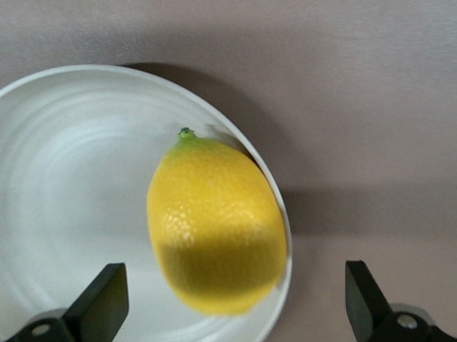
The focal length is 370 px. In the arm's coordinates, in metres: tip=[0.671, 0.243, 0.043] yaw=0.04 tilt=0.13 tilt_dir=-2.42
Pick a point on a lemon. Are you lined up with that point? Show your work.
Lemon: at (217, 226)
Where the gripper would land: (237, 266)
Gap right in the picture ≈ -0.008 m
Gap up in the picture ≈ 0.020 m
Picture right, in the arm's axes = (cos(yaw), sin(yaw)) = (cos(0.04), sin(0.04)) = (0.999, 0.040)
Picture up, in the arm's axes = (-sin(yaw), cos(yaw)) = (-0.040, 0.999)
Move = gap right × picture right + gap up × picture up = -0.008 × (0.999, 0.040) + 0.020 × (-0.040, 0.999) = (-0.009, 0.020) m
Target = tip + move = (0.671, 0.243) + (-0.009, 0.020) = (0.662, 0.263) m
Distance to move = √((-0.009)² + 0.020²) = 0.022 m
Lined up (within 0.02 m)? 0.022 ≥ 0.02, so no
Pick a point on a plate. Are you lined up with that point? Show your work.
Plate: at (50, 188)
Where the gripper would land: (237, 266)
Gap right in the picture ≈ -0.120 m
Gap up in the picture ≈ 0.016 m
Picture right, in the arm's axes = (cos(yaw), sin(yaw)) = (cos(0.04), sin(0.04)) = (0.999, 0.040)
Picture up, in the arm's axes = (-sin(yaw), cos(yaw)) = (-0.040, 0.999)
Move = gap right × picture right + gap up × picture up = -0.120 × (0.999, 0.040) + 0.016 × (-0.040, 0.999) = (-0.121, 0.011) m
Target = tip + move = (0.671, 0.243) + (-0.121, 0.011) = (0.550, 0.254) m
Distance to move = √((-0.121)² + 0.011²) = 0.121 m
Lined up (within 0.02 m)? 0.121 ≥ 0.02, so no
